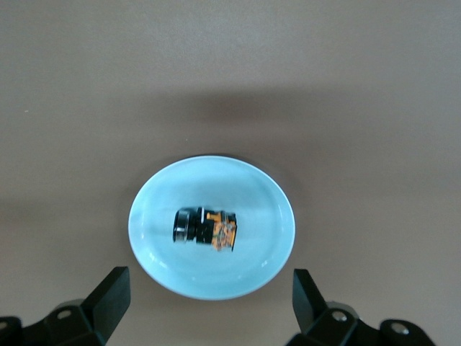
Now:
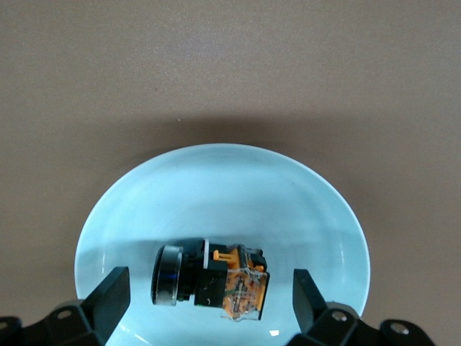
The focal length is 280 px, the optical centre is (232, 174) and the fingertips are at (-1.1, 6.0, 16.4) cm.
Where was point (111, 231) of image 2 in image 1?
[147, 202]
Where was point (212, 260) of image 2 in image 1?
[206, 219]
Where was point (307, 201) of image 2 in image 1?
[262, 188]
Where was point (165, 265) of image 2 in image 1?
[180, 221]
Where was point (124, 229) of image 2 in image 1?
[155, 201]
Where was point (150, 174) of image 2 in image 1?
[170, 171]
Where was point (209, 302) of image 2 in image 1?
[204, 241]
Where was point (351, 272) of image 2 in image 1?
[286, 226]
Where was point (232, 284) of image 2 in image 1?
[216, 231]
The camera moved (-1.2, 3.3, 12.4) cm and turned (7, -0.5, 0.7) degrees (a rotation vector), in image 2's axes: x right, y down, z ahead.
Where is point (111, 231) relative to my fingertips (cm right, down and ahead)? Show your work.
In image 1: (147, 202)
Lens distortion: small
Corrected for the turn = (147, 202) rotated by (-7, 0.5, -0.7) degrees = (149, 238)
Disparity in x = 149 - 111 = 38 px
Pixels from centre = 149 - 232 = -83 px
Depth = (focal length × move right - pixels from centre × move ahead) / disparity = (280 × (-1.2) - (-83) × 12.4) / 38 = (-336 - (-1029.2)) / 38 = 693.2 / 38 = 18.2 cm
Right of the camera = (x - centre x) × depth / focal length = (111 - 232) × 18.2 / 280 = -7.9 cm
Down from the camera = (y - centre y) × depth / focal length = (231 - 174) × 18.2 / 280 = 3.7 cm
From the fingertips = (right, down, depth) - fingertips = (-7.9, 3.7, 18.2) - (-1.1, 6.0, 16.4) = (-6.8, -2.3, 1.8) cm
If I closed now, would that point be between the fingertips? no
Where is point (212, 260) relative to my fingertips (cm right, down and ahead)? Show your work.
In image 1: (206, 219)
Lens distortion: small
Corrected for the turn = (206, 219) rotated by (-7, 0.5, -0.7) degrees = (209, 255)
Disparity in y = 255 - 260 = -5 px, too small to triangulate
Estimated depth ≈ 16.3 cm
Right of the camera = (x - centre x) × depth / focal length = (212 - 232) × 16.3 / 280 = -1.2 cm
Down from the camera = (y - centre y) × depth / focal length = (260 - 174) × 16.3 / 280 = 5.0 cm
From the fingertips = (right, down, depth) - fingertips = (-1.2, 5.0, 16.3) - (-1.1, 6.0, 16.4) = (-0.1, -1.0, -0.1) cm
If I closed now, would that point be between the fingertips? yes
